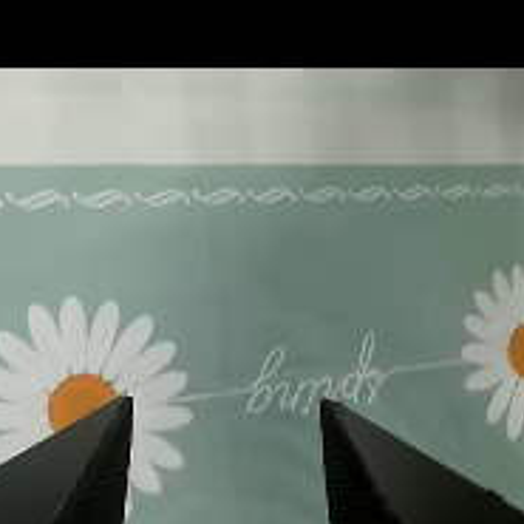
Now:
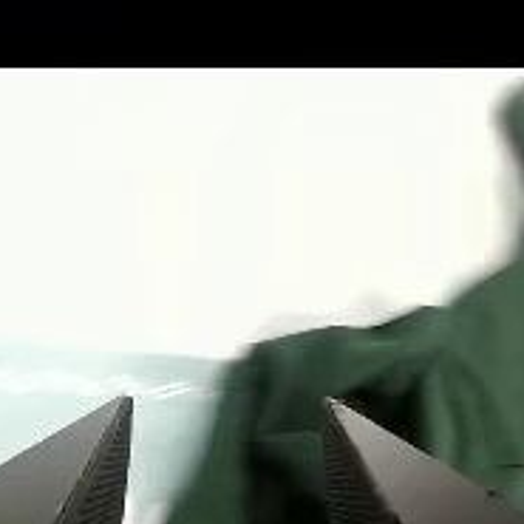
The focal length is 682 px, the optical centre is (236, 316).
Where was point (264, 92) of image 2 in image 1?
out of view
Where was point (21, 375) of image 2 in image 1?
out of view
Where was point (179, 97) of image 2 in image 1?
out of view
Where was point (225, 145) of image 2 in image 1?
out of view
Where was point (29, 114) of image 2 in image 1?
out of view
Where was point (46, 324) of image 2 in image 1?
out of view
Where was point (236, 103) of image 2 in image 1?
out of view
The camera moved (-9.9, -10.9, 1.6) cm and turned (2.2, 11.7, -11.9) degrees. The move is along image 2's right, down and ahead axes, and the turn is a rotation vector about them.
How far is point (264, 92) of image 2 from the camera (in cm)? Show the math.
Same point in image 1: out of view, so can't triangulate
Depth ≈ 38.3 cm
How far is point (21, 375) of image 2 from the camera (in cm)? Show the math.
Same point in image 1: out of view, so can't triangulate
Depth ≈ 30.3 cm
